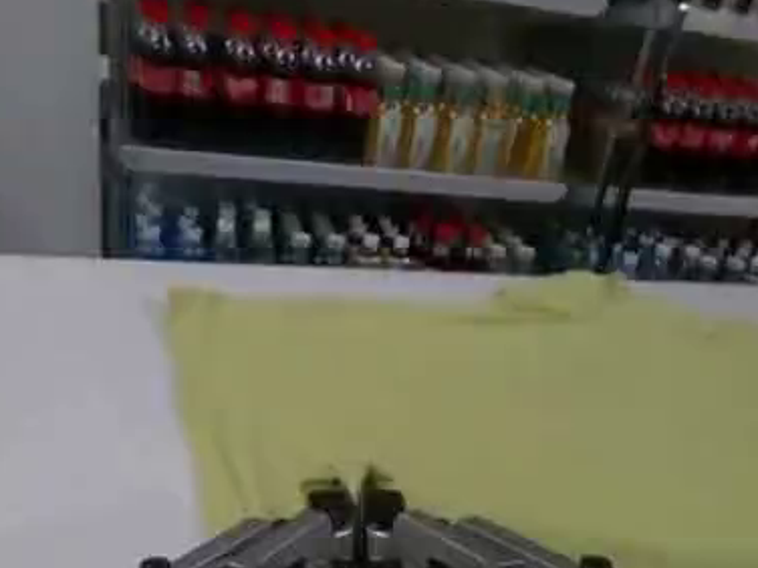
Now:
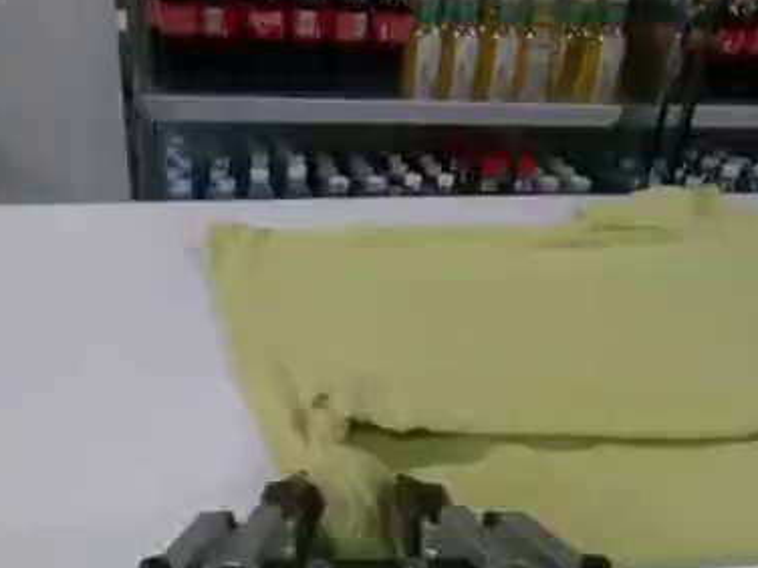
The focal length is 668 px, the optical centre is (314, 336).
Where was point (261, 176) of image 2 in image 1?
[227, 227]
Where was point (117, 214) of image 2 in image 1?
[87, 270]
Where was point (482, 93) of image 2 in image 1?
[439, 165]
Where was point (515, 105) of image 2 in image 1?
[468, 178]
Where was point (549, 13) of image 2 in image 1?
[501, 97]
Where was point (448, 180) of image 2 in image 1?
[404, 242]
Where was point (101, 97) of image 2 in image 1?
[78, 140]
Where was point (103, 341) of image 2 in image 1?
[67, 389]
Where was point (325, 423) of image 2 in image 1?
[252, 471]
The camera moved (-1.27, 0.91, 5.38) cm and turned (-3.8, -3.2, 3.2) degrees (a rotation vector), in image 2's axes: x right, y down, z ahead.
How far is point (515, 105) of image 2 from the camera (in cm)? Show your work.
Match in image 1: (468, 178)
Lens distortion: small
Corrected for the turn = (468, 178) rotated by (3.8, 3.2, -3.2) degrees = (500, 118)
Disparity in x = 500 - 515 = -15 px
Pixels from centre = 500 - 314 = 186 px
Depth = (focal length * move right - pixels from centre * move ahead) / disparity = (668 * (-1.27) - 186 * 5.38) / (-15) = (-848.36 - 1000.68) / (-15) = -1849.04 / (-15) = 123.3 cm
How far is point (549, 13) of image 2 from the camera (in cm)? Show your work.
Match in image 1: (501, 97)
Lens distortion: small
Corrected for the turn = (501, 97) rotated by (3.8, 3.2, -3.2) degrees = (532, 29)
Disparity in x = 532 - 549 = -17 px
Pixels from centre = 532 - 314 = 218 px
Depth = (focal length * move right - pixels from centre * move ahead) / disparity = (668 * (-1.27) - 218 * 5.38) / (-17) = (-848.36 - 1172.84) / (-17) = -2021.2 / (-17) = 118.9 cm
